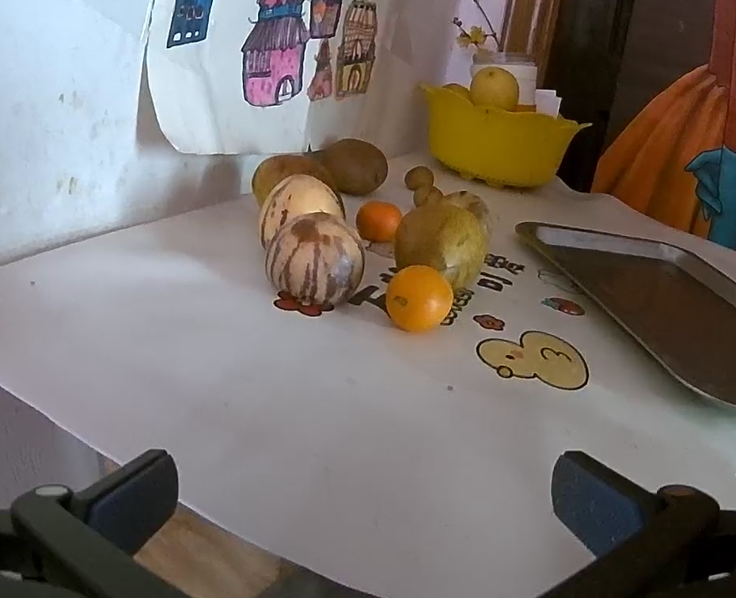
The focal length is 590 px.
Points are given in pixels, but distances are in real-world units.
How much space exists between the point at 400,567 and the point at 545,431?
105mm

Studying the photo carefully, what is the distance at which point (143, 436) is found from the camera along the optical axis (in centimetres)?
18.9

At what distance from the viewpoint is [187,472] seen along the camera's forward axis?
178mm

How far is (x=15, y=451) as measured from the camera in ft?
1.001

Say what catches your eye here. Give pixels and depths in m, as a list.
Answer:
- empty metal tray (687, 318): 0.399 m
- yellow-green fruit (440, 237): 0.321 m
- striped melon (314, 262): 0.290 m
- yellow bowl (498, 142): 0.646 m

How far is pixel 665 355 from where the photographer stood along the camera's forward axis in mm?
308

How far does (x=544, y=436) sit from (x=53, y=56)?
30.6 cm

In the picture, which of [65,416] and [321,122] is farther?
[321,122]

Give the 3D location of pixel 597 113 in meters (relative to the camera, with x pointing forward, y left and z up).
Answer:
(0.946, -0.405, 0.328)

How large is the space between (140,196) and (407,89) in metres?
0.432

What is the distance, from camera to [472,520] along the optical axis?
7.18 inches

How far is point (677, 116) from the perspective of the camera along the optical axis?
0.889 metres

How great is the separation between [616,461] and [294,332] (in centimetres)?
15.8

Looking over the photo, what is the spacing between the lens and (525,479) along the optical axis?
20.7cm

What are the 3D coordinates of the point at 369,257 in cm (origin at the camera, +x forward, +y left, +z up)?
(39.2, -0.1, 2.8)

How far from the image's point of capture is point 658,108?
89.8 centimetres

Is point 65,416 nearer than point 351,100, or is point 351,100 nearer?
point 65,416
